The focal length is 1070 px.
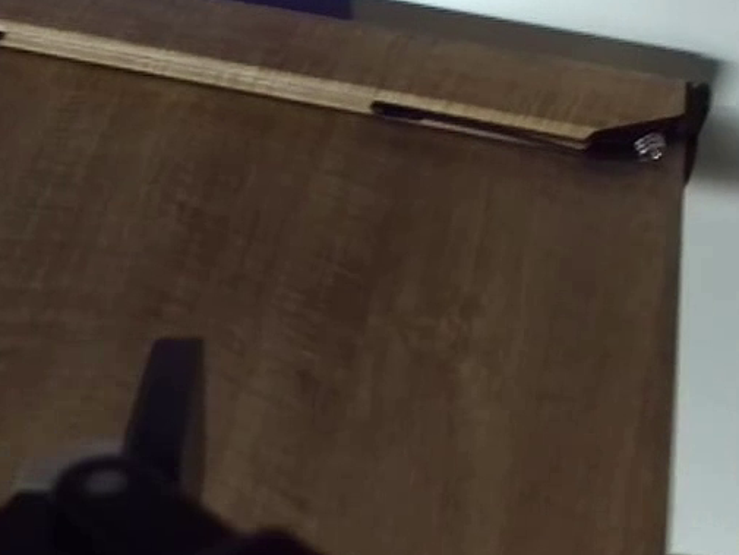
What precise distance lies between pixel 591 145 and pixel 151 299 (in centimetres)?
17.5

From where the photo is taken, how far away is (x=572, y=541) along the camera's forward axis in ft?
1.080

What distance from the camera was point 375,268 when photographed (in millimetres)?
382

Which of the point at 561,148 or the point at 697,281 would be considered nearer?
the point at 561,148

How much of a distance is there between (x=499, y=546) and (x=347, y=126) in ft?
0.574

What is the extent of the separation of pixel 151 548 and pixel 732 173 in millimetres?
401

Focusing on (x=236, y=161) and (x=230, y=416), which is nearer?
(x=230, y=416)

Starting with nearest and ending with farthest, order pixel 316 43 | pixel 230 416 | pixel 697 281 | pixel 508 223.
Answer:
pixel 230 416 → pixel 508 223 → pixel 316 43 → pixel 697 281

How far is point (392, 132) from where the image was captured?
42.1cm

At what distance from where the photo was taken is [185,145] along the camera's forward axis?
409 millimetres

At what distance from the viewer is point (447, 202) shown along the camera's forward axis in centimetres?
40.2

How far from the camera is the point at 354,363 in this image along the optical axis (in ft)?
1.178

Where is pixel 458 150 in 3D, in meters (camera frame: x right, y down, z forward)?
(0.034, -0.049, 0.417)

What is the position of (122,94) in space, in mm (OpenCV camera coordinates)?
(-99, -73, 423)

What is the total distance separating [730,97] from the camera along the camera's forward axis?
0.441 m

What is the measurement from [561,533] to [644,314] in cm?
8.9

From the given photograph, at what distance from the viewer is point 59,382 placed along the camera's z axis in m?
0.346

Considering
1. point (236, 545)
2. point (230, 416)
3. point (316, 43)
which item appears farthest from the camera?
point (316, 43)

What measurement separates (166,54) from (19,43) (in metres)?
0.063

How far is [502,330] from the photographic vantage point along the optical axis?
37.1 cm

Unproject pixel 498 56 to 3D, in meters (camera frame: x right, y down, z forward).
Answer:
(0.050, -0.087, 0.424)

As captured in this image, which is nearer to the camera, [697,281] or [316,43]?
[316,43]

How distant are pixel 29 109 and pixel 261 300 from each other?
12.9 centimetres
